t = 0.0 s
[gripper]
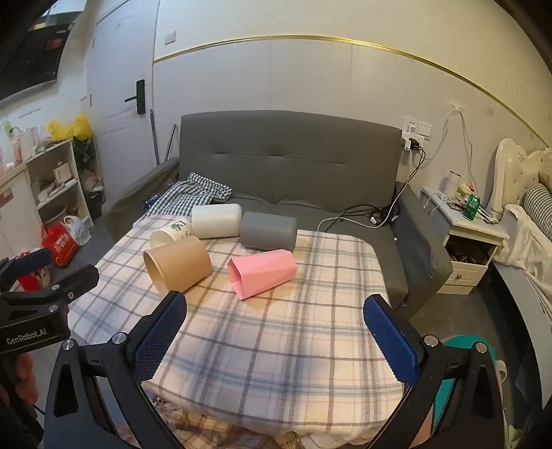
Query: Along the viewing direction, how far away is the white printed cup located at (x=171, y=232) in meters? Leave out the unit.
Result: 0.349
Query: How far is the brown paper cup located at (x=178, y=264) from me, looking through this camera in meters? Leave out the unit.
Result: 0.279
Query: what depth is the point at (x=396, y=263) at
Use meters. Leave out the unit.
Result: 0.695
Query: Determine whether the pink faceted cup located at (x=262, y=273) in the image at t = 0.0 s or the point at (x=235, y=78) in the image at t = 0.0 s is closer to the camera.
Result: pink faceted cup located at (x=262, y=273) in the image at t = 0.0 s
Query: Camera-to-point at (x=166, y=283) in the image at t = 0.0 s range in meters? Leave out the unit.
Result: 0.259
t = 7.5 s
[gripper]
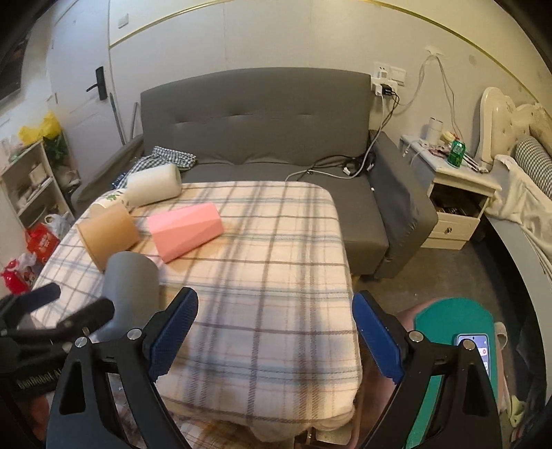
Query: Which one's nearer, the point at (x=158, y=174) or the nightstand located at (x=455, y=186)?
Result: point at (x=158, y=174)
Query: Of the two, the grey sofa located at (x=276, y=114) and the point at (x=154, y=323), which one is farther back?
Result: grey sofa located at (x=276, y=114)
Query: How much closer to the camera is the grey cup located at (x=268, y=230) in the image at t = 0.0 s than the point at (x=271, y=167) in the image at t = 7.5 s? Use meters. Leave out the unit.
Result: 0.510
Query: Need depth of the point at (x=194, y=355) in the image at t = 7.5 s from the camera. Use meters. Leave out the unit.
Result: 0.177
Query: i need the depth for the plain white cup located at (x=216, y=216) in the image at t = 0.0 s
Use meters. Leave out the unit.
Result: 0.413
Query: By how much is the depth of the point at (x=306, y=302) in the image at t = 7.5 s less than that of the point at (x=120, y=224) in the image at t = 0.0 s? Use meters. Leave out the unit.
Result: 0.549
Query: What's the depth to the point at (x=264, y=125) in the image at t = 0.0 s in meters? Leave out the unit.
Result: 0.907
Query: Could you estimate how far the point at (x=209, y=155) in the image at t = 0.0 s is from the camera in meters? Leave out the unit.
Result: 1.020
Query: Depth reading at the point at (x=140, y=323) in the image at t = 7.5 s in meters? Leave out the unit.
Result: 0.152
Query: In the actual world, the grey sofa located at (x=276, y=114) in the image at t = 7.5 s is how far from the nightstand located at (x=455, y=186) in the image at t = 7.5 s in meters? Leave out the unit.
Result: 0.818
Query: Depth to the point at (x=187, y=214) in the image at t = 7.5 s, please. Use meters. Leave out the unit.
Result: 0.258
